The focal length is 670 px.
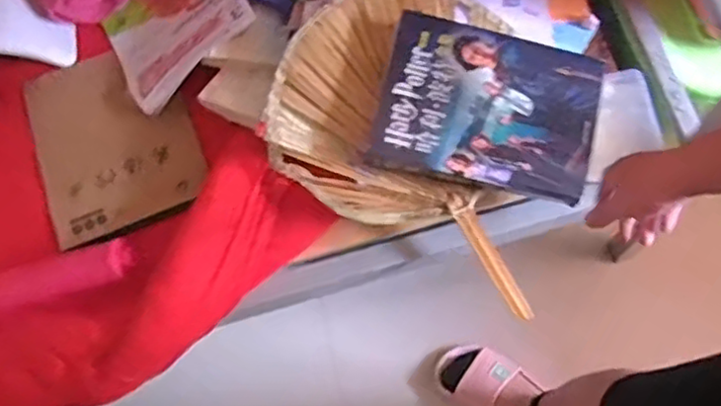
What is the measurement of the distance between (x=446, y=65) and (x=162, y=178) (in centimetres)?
36.4

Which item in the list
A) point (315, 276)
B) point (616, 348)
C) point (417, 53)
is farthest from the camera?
point (616, 348)

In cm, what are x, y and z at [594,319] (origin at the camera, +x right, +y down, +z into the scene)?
(39.8, 20.0, 111.7)

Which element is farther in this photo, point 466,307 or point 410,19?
point 466,307

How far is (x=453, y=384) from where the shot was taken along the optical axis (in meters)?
1.15

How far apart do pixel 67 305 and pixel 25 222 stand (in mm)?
126

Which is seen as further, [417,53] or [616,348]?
[616,348]

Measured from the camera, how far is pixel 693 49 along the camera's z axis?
81.1 centimetres

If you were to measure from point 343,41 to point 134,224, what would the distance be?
320 millimetres

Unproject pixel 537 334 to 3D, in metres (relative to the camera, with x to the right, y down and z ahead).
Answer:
(0.307, 0.226, 1.147)

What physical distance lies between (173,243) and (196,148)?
0.13m

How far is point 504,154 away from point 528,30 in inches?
7.17

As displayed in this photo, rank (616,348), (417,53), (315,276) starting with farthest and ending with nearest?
(616,348) → (315,276) → (417,53)

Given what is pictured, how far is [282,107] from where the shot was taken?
782 millimetres

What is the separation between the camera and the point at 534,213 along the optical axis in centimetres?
79.3

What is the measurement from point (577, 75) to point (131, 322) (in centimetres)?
55.9

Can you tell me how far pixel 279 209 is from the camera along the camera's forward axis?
801 mm

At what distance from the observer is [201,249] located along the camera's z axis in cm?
78.6

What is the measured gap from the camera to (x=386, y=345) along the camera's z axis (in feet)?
3.94

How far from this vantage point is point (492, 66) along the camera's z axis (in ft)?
2.44

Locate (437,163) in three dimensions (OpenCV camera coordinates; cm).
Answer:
(8.5, -4.4, 73.7)

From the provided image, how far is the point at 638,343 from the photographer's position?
1095 mm
